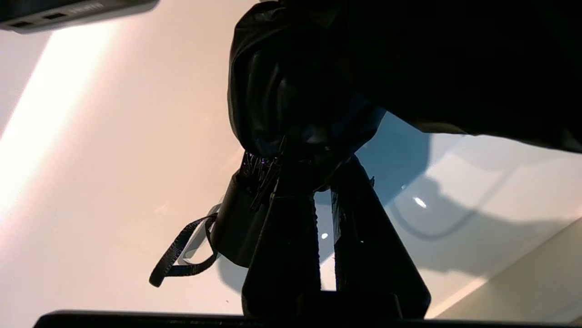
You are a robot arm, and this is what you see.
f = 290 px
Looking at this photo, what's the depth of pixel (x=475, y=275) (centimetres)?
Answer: Its depth is about 28.4 cm.
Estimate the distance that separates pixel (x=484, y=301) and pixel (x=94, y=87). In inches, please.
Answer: It's about 14.4 in.
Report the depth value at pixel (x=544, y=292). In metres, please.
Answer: 0.235 m from the camera.
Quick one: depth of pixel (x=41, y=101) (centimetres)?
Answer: 16.9 cm or so.
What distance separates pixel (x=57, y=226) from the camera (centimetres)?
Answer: That's 21.1 cm.
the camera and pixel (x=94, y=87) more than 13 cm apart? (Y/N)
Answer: Y
